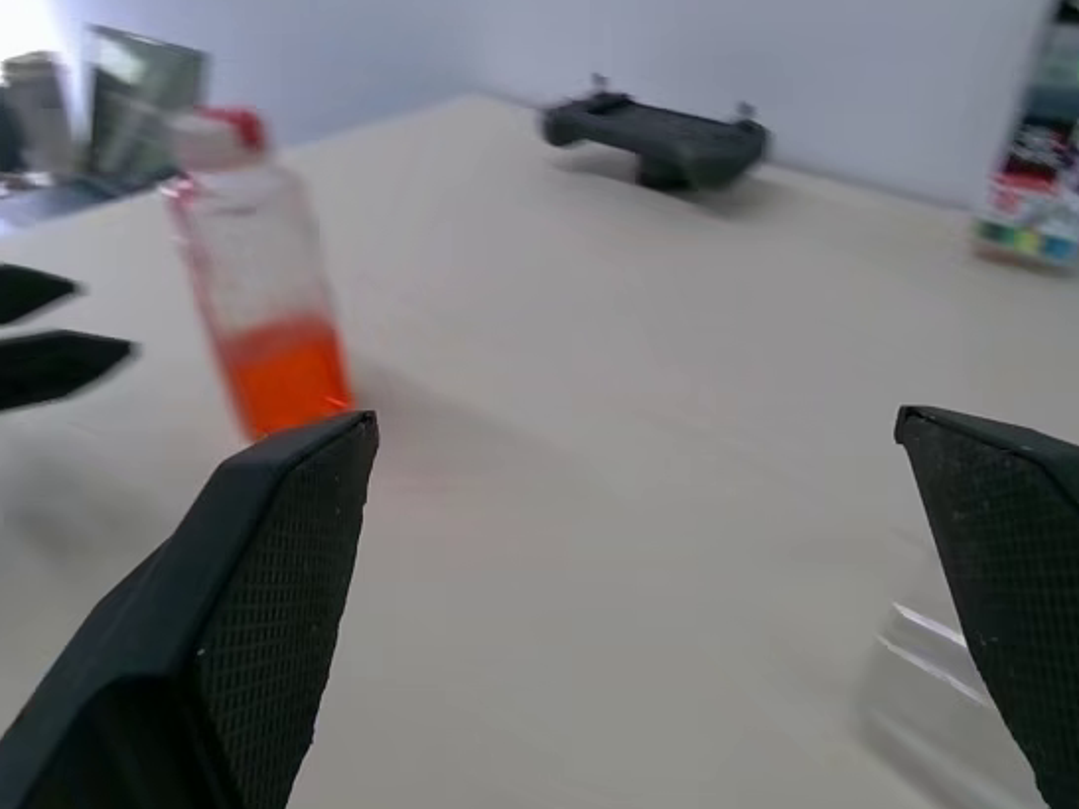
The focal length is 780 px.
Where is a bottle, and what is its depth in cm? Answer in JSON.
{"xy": [241, 212], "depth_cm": 33.8}
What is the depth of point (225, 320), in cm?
34.9
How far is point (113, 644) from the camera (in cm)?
5.8
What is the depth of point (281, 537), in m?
0.072
